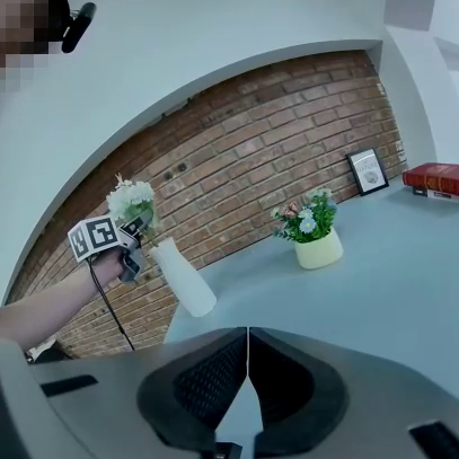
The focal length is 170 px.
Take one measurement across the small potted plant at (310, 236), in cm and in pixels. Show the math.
Physical size: about 16.8 cm
Edges: (300, 205), (321, 266)
Size in pixels = sqrt((321 - 300)^2 + (266 - 205)^2) = 65 px
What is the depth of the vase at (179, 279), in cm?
48.8
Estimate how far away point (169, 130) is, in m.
0.606
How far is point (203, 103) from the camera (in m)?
0.578
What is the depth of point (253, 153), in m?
0.666
